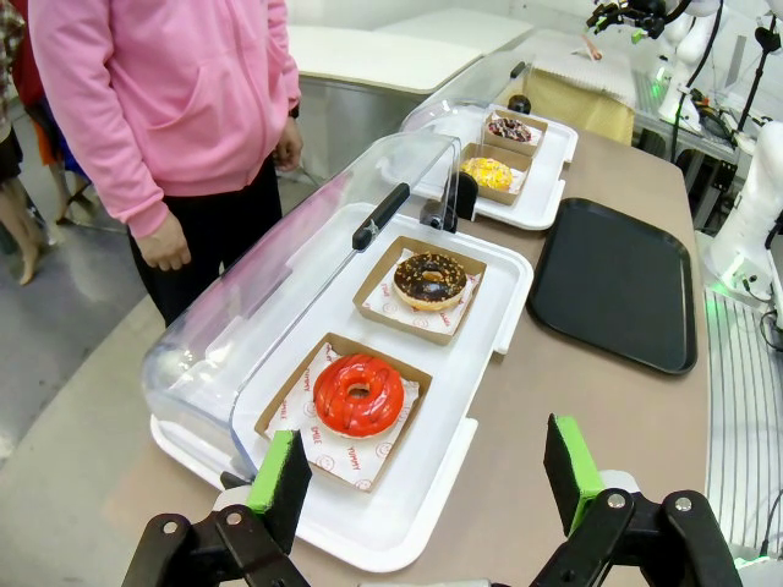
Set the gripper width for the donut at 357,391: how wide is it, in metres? Just about 0.093 metres.
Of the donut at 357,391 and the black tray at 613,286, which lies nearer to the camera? Going with the donut.
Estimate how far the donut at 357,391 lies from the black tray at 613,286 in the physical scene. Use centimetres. Close to 42.2 centimetres.
